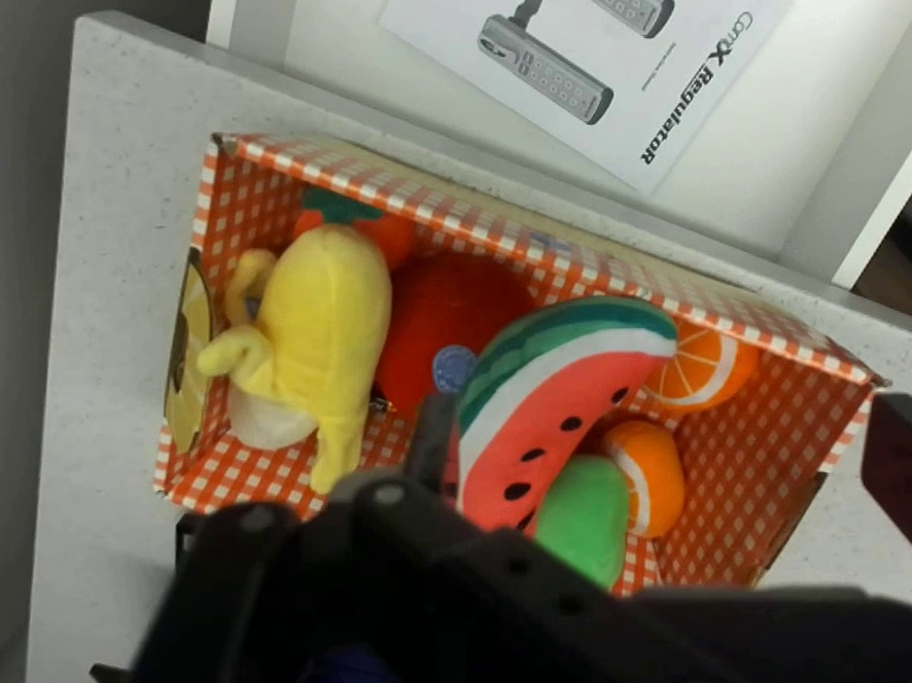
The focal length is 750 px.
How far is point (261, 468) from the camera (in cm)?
37.4
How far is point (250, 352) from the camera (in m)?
0.288
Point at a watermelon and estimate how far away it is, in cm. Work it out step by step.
Pixel: (575, 355)
Endpoints: (483, 350), (586, 431)
Size in the image = sqrt((586 - 483)^2 + (431 - 350)^2) = 131 px
Physical size: about 4.8 cm
Distance from the camera = focal length * physical size / size in the image = 750 * 4.8 / 131 = 27.5 cm
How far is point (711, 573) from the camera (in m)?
0.352
